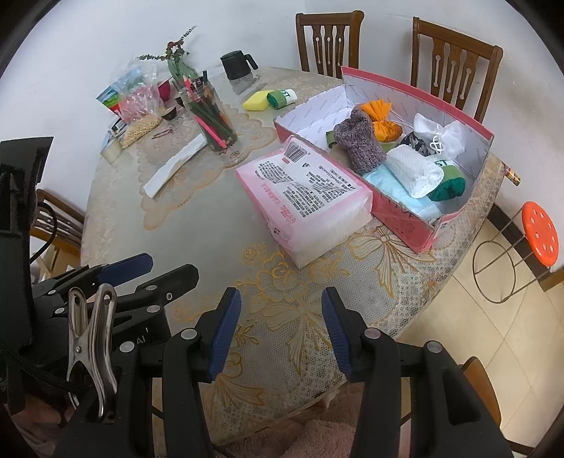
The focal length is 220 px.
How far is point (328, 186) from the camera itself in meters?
0.205

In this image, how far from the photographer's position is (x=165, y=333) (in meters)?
0.087

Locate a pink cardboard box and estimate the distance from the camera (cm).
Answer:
[402, 218], 18.6 cm

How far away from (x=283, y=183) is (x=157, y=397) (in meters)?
0.309

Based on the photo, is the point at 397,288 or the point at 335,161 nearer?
the point at 397,288

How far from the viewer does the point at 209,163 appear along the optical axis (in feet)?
1.219

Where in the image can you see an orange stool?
[539,233]

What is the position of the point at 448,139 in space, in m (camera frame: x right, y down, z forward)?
(0.192, -0.113, 0.177)

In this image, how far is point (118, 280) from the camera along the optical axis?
0.143 meters

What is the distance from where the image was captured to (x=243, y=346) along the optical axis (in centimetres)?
20.2

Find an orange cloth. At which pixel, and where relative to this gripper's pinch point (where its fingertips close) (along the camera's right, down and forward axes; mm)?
[382,120], offset (152, -213, 141)

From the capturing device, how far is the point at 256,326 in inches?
8.28

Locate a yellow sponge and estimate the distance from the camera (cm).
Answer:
[256, 100], 41.7 cm

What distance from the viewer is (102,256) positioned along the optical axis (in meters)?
0.345

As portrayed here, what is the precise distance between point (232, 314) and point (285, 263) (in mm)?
141

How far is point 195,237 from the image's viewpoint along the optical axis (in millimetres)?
291

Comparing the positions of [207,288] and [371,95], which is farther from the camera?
[371,95]

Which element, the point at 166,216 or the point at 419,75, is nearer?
the point at 166,216

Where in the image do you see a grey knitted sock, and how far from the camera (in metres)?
(358, 144), 0.202 metres

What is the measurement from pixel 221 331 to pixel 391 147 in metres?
0.316

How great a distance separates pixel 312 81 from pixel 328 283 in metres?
0.525

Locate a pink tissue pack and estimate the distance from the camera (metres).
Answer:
(303, 197), 0.199 metres

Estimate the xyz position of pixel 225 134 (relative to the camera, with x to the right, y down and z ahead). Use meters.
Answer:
(-0.106, -0.190, 0.365)
